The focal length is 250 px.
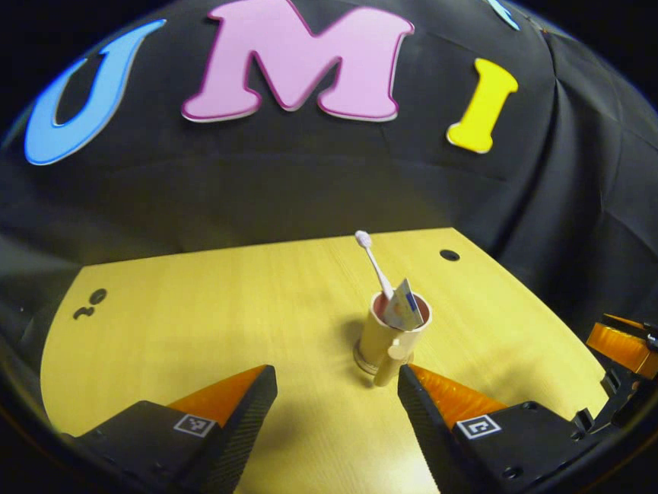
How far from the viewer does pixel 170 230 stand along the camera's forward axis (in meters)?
0.43

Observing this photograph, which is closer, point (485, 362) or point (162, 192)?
point (485, 362)

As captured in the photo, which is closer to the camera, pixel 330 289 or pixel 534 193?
pixel 330 289

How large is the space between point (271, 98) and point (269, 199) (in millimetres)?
217

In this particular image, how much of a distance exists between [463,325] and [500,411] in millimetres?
376

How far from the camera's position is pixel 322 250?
56.7cm

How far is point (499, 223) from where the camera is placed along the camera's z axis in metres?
0.69

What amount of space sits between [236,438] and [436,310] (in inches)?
16.70

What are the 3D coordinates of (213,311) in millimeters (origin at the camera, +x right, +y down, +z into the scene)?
(-204, 124, 379)

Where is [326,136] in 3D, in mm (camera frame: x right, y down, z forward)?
(-6, -217, 383)

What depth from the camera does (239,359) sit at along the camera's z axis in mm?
302

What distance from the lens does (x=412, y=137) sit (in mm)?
414

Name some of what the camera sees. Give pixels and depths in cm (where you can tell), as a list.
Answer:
- small toothpaste tube [403, 306]
- white toothbrush [373, 262]
- round coaster [365, 364]: 30.4 cm
- cream cup [386, 339]: 25.1 cm
- yellow desktop [219, 318]: 36.7 cm

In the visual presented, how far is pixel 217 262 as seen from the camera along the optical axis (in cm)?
50.1

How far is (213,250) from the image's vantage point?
0.51 metres

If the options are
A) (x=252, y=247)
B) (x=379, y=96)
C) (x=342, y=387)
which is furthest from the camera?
(x=252, y=247)

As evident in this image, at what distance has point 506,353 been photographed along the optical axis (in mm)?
308

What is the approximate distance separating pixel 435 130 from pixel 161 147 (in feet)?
1.65
